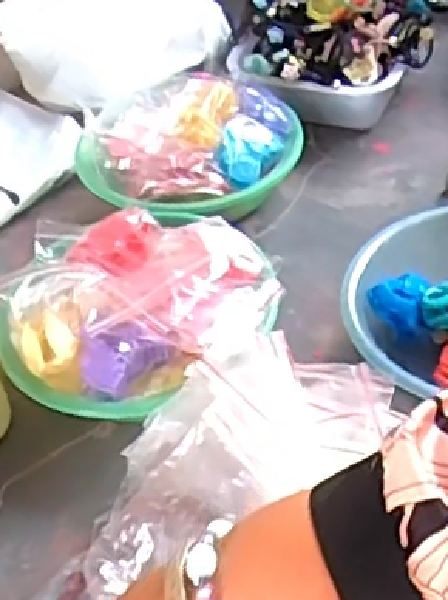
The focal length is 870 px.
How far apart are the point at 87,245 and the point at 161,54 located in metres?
0.372

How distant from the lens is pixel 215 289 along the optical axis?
74.6 centimetres

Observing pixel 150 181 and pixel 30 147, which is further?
pixel 30 147

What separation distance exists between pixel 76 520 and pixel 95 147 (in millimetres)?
426

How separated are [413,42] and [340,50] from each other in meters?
0.092

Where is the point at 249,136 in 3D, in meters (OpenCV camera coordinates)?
(0.027, -0.171, 0.904)

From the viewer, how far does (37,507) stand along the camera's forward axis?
0.727 metres

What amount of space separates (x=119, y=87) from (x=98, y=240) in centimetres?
31.6

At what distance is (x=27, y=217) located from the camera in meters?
0.990

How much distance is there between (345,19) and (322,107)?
0.367ft

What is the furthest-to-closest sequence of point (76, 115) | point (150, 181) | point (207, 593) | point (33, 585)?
point (76, 115) → point (150, 181) → point (33, 585) → point (207, 593)

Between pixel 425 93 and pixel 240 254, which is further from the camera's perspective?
pixel 425 93

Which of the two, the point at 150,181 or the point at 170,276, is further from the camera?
the point at 150,181

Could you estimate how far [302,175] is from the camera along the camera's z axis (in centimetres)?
99.4

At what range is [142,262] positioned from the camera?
764 millimetres

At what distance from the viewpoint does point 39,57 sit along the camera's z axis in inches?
44.45

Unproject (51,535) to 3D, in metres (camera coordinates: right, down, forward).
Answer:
(-0.132, 0.181, 0.684)

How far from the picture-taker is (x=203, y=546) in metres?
0.369

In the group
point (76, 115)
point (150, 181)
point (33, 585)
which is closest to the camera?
point (33, 585)

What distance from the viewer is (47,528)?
2.283ft

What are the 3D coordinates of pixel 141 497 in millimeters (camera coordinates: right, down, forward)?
(-55, 132, 593)

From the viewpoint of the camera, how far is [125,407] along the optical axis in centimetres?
69.6

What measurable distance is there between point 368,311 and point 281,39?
0.436 m
